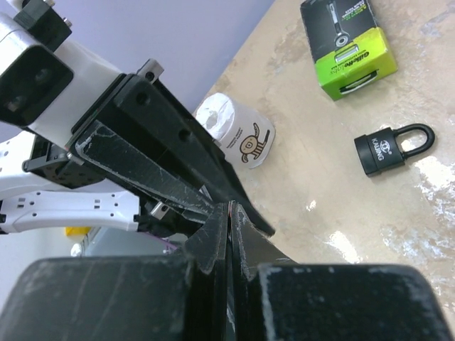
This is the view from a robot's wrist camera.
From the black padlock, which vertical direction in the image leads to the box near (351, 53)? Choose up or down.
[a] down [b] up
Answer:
b
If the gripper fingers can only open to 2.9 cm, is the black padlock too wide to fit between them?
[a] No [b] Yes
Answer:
b
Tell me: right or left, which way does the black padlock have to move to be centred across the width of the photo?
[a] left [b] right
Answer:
a
